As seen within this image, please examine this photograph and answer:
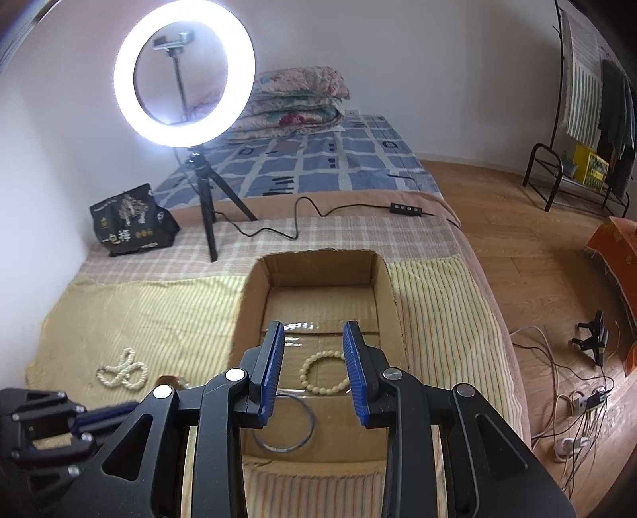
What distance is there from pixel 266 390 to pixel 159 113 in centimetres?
44.4

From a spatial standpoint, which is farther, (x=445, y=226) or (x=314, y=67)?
(x=314, y=67)

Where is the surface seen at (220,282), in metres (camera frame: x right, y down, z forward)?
(-0.152, 0.029, 0.381)

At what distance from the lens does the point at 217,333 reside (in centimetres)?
32.1

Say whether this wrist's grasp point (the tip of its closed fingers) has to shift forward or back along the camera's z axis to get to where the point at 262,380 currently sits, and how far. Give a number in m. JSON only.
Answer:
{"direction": "back", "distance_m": 0.053}

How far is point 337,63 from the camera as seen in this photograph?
1100 millimetres

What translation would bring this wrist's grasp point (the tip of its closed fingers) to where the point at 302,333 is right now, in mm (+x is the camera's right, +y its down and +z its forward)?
(-15, 51, 176)

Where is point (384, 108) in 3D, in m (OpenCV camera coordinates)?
(0.448, -0.995, 1.279)

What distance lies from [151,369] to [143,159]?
838mm

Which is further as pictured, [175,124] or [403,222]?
[403,222]

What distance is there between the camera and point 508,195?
3.718 feet

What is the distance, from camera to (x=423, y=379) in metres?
0.247

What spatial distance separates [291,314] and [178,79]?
39.2 centimetres

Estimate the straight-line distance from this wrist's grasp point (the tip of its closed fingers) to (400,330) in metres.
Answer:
0.139

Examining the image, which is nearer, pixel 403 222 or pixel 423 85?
pixel 403 222

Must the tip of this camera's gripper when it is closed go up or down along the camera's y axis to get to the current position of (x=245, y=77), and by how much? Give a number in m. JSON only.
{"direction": "up", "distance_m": 0.286}

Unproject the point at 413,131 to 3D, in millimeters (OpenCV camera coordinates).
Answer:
(666, -890, 1358)

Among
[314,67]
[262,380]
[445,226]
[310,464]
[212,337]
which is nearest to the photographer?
[262,380]

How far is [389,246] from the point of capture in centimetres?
41.4

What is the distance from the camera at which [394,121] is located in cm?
133.4

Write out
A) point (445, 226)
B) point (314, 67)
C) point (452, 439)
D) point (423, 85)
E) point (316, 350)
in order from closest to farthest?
point (452, 439) < point (316, 350) < point (445, 226) < point (314, 67) < point (423, 85)

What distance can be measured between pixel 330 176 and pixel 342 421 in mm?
605

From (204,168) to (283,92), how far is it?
0.721m

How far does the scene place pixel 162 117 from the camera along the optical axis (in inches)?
11.77

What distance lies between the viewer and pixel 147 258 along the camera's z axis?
46.4 centimetres

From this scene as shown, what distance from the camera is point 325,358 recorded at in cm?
27.9

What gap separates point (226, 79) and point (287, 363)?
1.263 feet
